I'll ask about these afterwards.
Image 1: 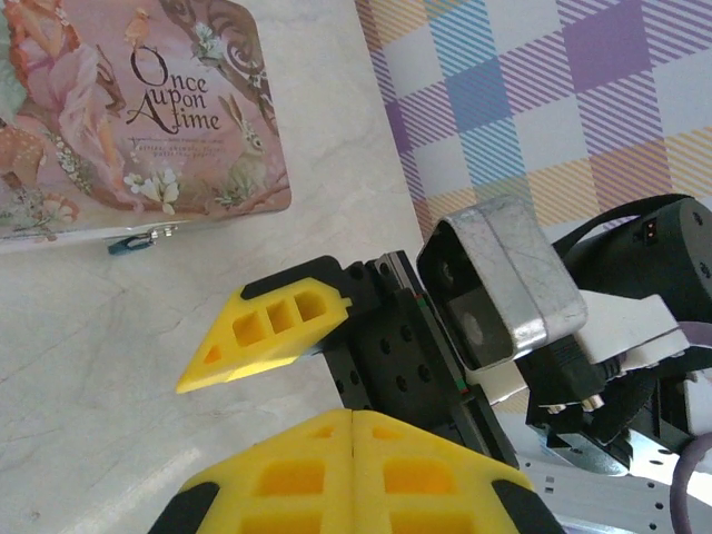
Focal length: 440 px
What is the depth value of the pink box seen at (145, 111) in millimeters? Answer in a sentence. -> The photo places the pink box seen at (145, 111) at a depth of 295 mm.
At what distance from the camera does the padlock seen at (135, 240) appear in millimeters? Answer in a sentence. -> The depth of the padlock seen at (135, 240) is 310 mm.
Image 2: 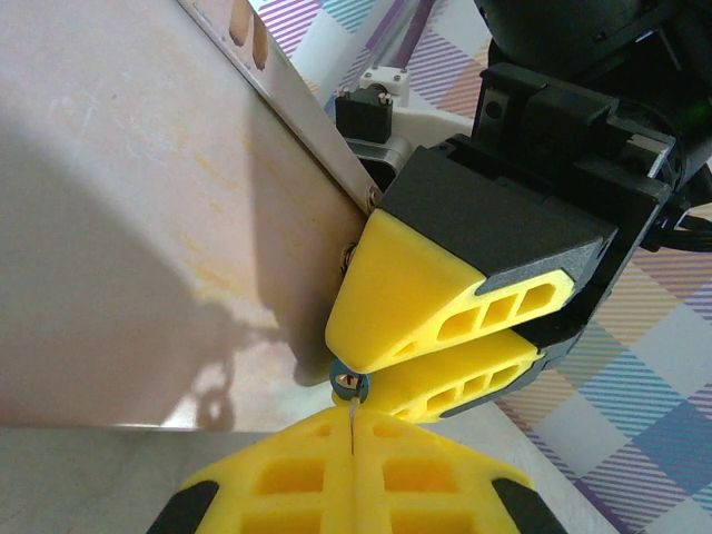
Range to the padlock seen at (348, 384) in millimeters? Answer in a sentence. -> Looking through the camera, the padlock seen at (348, 384) is about 119 mm away.
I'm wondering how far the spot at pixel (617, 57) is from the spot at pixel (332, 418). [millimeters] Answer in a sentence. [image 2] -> The vector from the spot at pixel (332, 418) to the spot at pixel (617, 57) has a length of 177 mm.
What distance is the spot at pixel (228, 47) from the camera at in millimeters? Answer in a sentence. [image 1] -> The estimated depth of the spot at pixel (228, 47) from the camera is 353 mm.
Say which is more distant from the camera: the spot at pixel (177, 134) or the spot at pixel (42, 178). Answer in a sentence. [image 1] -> Checking the spot at pixel (177, 134) against the spot at pixel (42, 178), the farther from the camera turns out to be the spot at pixel (177, 134).
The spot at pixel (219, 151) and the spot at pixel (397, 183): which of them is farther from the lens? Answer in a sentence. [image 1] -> Of the spot at pixel (219, 151) and the spot at pixel (397, 183), the one with the larger depth is the spot at pixel (397, 183).
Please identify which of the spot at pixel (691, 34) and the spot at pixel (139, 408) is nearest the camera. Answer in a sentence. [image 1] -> Measured from the camera, the closer of the spot at pixel (691, 34) and the spot at pixel (139, 408) is the spot at pixel (139, 408).
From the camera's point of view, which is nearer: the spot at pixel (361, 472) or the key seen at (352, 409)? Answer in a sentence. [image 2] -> Of the spot at pixel (361, 472) and the key seen at (352, 409), the camera is closer to the spot at pixel (361, 472).
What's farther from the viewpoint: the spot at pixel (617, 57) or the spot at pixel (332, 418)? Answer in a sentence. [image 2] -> Of the spot at pixel (617, 57) and the spot at pixel (332, 418), the one with the larger depth is the spot at pixel (617, 57).
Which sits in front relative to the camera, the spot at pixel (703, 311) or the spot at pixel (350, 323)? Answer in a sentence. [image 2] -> Looking at the spot at pixel (703, 311) and the spot at pixel (350, 323), what sits nearer the lens is the spot at pixel (350, 323).
